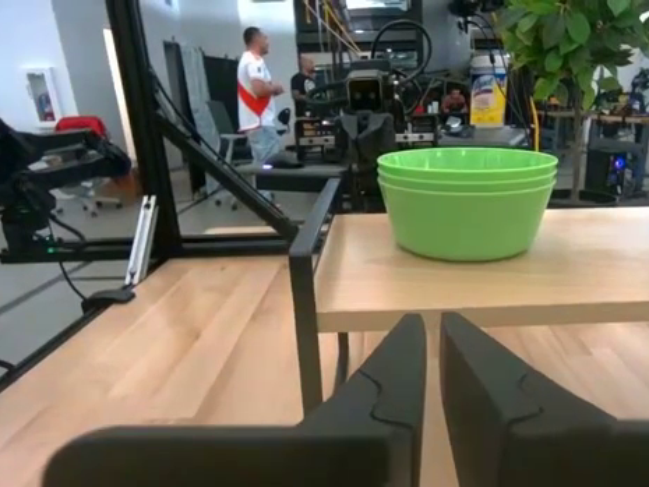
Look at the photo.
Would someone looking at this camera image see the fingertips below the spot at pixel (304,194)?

yes

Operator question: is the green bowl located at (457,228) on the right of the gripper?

yes

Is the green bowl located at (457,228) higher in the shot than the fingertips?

yes

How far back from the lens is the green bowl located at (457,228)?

10.7 inches

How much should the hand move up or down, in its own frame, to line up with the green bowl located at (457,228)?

down: 1.0 inches

